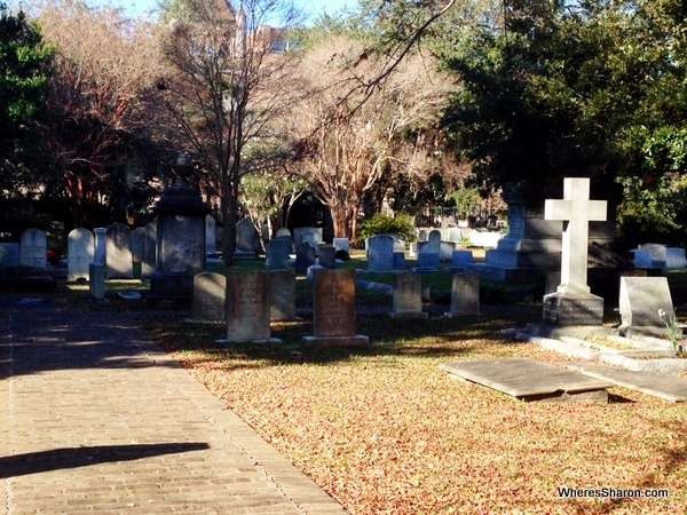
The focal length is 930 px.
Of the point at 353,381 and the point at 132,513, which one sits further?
the point at 353,381

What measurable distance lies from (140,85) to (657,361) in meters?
30.3

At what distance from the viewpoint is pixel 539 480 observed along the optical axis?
6895 millimetres

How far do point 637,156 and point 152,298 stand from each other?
978 cm

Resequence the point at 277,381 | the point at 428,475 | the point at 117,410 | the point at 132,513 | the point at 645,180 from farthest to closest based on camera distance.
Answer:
the point at 645,180, the point at 277,381, the point at 117,410, the point at 428,475, the point at 132,513

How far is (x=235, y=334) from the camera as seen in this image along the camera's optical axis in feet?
45.8

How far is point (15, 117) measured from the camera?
26.5 metres

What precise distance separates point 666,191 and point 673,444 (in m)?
26.9

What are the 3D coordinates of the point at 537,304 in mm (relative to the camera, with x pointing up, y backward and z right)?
(-1055, -20688, 4307)

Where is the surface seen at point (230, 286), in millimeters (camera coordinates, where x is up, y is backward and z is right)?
(-430, -13734, -1662)

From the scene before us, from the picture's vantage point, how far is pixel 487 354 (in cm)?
1345

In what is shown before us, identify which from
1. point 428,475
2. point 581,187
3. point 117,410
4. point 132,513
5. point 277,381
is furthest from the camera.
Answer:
point 581,187

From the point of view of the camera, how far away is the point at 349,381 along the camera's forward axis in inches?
432

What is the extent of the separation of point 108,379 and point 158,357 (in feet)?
6.05

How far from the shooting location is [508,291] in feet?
70.6

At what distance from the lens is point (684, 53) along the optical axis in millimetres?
15344

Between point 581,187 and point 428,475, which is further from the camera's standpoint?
point 581,187

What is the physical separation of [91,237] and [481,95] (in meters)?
11.2

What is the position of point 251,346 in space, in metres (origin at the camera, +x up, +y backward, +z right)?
(-1.30, -13.70, -1.35)

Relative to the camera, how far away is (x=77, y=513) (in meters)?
5.89

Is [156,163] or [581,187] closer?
[581,187]

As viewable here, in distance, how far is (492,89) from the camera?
23609mm

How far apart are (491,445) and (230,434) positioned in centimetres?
228
